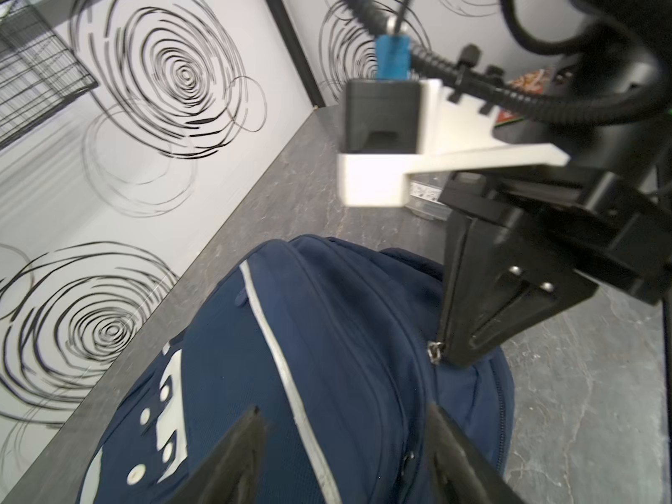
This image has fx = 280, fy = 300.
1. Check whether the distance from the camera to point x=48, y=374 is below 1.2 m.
Yep
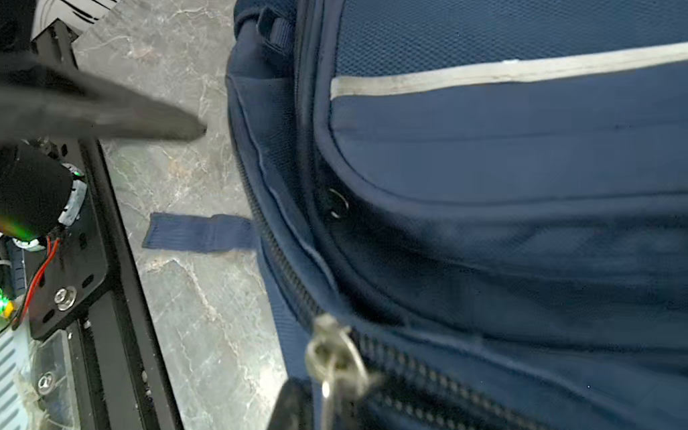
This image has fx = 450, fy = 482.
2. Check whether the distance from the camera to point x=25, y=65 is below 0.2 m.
Yep
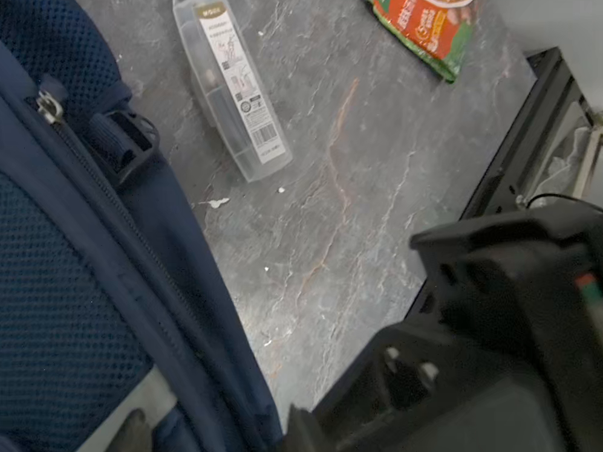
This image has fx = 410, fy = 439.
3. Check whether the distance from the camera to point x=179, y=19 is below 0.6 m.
Yep
